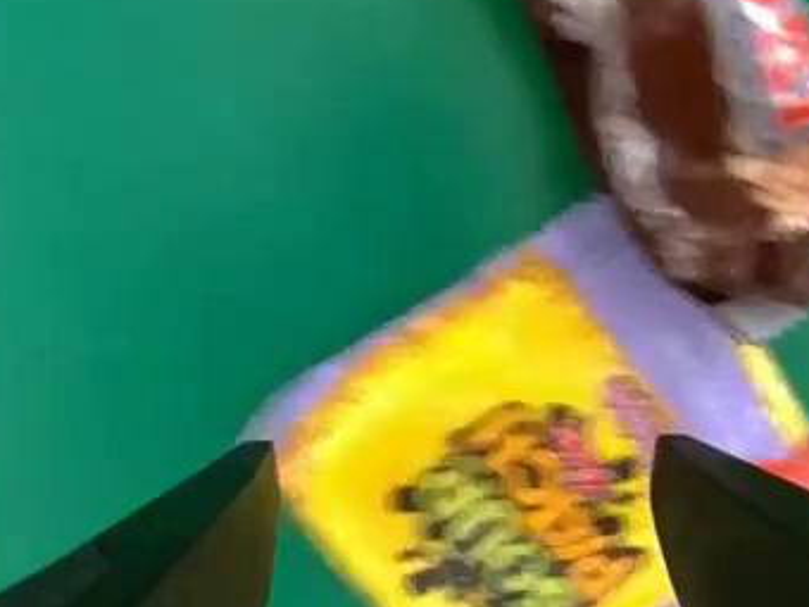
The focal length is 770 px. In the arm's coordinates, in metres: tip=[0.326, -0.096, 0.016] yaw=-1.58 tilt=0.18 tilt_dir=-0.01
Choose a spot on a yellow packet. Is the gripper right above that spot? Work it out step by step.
Yellow packet: at (519, 510)
Going straight down, the gripper lands at: (453, 454)
Error right in the image ≈ 0.011 m
Error up in the image ≈ -0.009 m
Image right, in the arm's axes = (cos(yaw), sin(yaw)) = (cos(-1.58), sin(-1.58)) = (-0.009, -1.000)
Image up, in the arm's axes = (-sin(yaw), cos(yaw)) = (1.000, -0.009)
Move = error right · image right + error up · image up = 0.011 · (-0.009, -1.000) + (-0.009) · (1.000, -0.009) = (-0.009, -0.011) m
Goal = tip + move = (0.326, -0.096) + (-0.009, -0.011) = (0.317, -0.107) m
Distance to move = √((-0.009)² + (-0.011)²) = 0.014 m
Lined up (within 0.02 m)? 0.014 < 0.02, so yes
